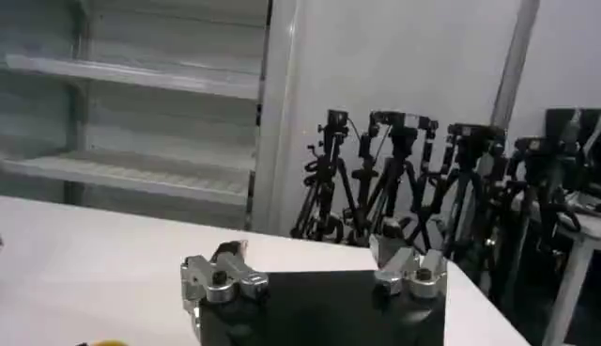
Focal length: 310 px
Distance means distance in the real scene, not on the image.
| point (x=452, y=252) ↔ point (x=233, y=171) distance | 0.9 m |
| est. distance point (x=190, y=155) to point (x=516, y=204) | 1.4 m |
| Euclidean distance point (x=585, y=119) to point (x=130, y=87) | 2.0 m |
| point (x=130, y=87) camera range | 1.4 m |
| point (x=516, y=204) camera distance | 1.2 m |
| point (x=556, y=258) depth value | 1.1 m |
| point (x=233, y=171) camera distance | 1.4 m |
